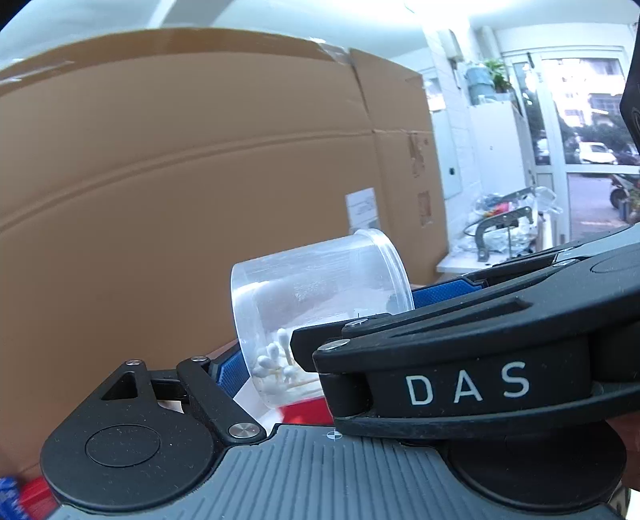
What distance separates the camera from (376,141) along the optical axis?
49.6 centimetres

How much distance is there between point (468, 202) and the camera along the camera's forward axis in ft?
3.31

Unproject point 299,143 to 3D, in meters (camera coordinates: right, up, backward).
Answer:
(-0.044, 0.171, -0.370)

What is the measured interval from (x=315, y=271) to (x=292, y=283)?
0.01 metres

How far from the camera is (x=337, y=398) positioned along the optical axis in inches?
2.46

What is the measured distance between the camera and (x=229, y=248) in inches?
12.40

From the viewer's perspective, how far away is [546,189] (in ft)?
2.76

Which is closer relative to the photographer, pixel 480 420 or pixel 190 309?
pixel 480 420

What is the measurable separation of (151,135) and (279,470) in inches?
12.03

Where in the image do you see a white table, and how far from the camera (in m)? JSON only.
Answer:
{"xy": [460, 260], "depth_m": 0.725}

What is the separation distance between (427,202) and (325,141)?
1.176 ft

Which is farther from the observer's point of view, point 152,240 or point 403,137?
point 403,137

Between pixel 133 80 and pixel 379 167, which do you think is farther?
pixel 379 167

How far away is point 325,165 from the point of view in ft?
1.34

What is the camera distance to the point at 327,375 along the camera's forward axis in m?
0.06

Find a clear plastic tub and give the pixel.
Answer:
(320, 296)

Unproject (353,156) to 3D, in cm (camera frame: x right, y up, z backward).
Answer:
(3.3, 18.4, -45.2)

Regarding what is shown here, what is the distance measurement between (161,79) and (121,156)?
3.85 inches

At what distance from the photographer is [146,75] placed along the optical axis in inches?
8.47
